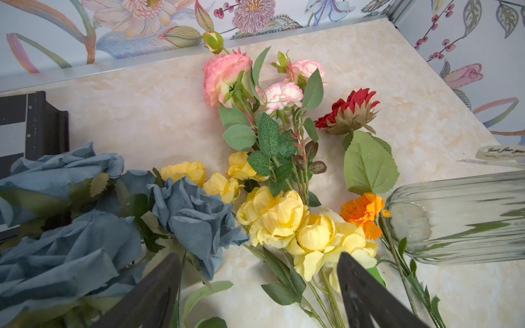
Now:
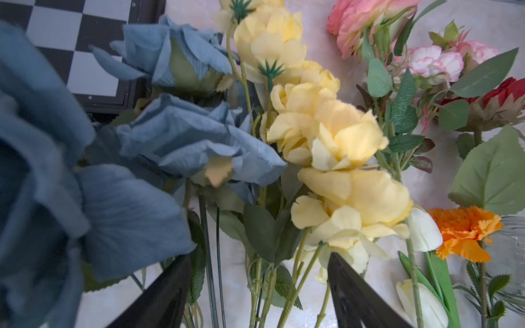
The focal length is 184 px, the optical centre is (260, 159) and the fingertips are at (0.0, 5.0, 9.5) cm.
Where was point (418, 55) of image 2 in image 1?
[268, 96]
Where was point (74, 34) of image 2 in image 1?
out of view
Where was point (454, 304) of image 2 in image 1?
[380, 277]
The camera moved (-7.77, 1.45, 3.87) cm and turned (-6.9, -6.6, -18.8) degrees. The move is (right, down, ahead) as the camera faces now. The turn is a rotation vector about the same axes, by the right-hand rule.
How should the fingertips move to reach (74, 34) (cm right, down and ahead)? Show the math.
Match in image 1: out of view, so can't triangulate
Estimated depth ~ 15.6 cm
Right of the camera ~ -15.7 cm
Down from the camera ~ -9.9 cm
From the fingertips = (right, down, depth) - fingertips = (-15.7, -9.9, 15.6) - (0.0, 5.0, 9.5) = (-15.7, -14.9, 6.1) cm
Between the fingers? no
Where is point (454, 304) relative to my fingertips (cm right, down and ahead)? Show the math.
Match in image 1: (380, 277)
Lens distortion: small
With the camera's turn undone = (380, 277) rotated by (6.9, 6.6, 18.8) degrees = (359, 289)
Parallax in x = 359 - 454 = -95 px
Pixels from centre = 359 - 260 = 99 px
Depth = (focal length * move right - pixels from centre * move ahead) / parallax = (184 * (-7.77) - 99 * 3.87) / (-95) = (-1429.68 - 383.13) / (-95) = -1812.81 / (-95) = 19.1 cm
Right of the camera ~ 20.2 cm
Down from the camera ~ 14.1 cm
From the fingertips = (right, down, depth) - fingertips = (20.2, 14.1, 19.1) - (0.0, 5.0, 9.5) = (20.2, 9.1, 9.6) cm
Between the fingers? no
